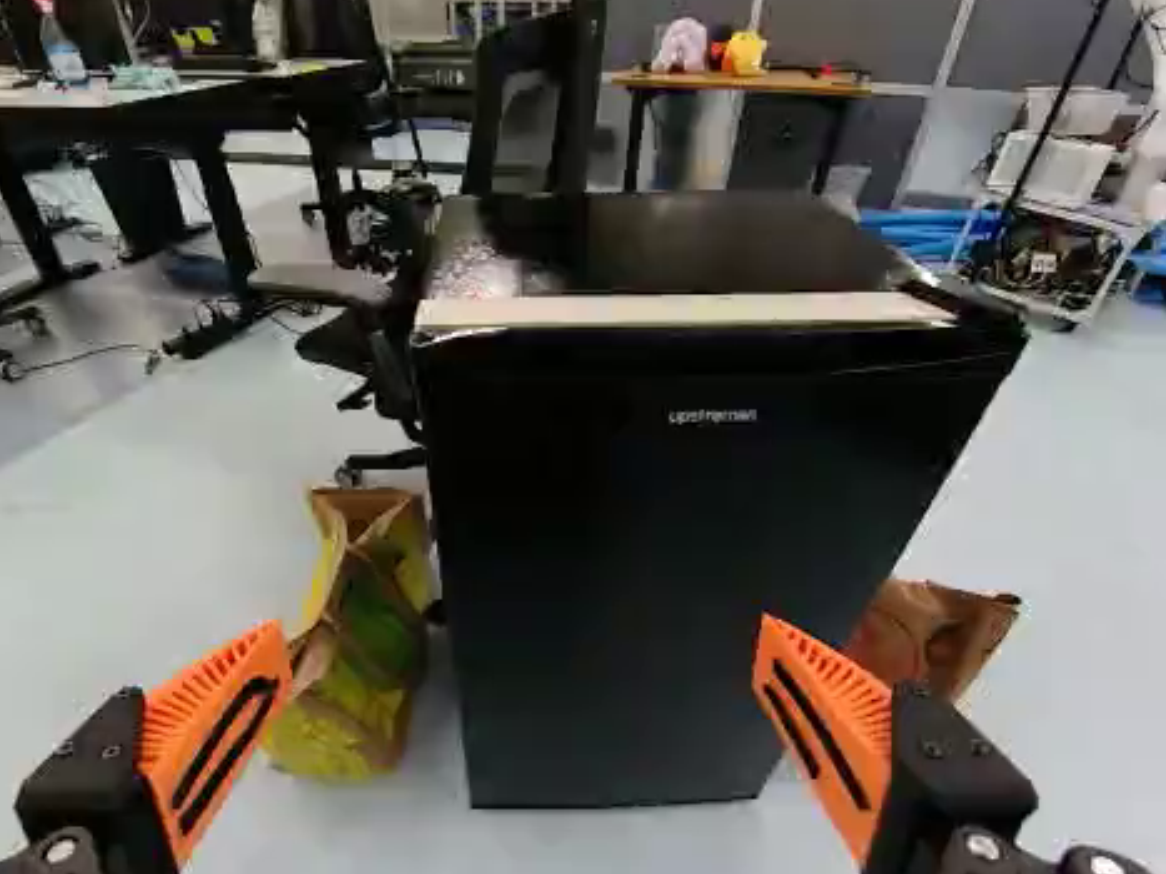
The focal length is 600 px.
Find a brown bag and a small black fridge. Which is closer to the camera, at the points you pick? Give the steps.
Brown bag: at (932, 635), depth ~ 92.3 cm
Small black fridge: at (705, 403), depth ~ 46.3 cm
Comparison: 46.3 < 92.3
Closer: small black fridge
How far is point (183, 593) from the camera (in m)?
1.288
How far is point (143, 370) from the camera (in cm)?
205.3
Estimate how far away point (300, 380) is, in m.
1.981
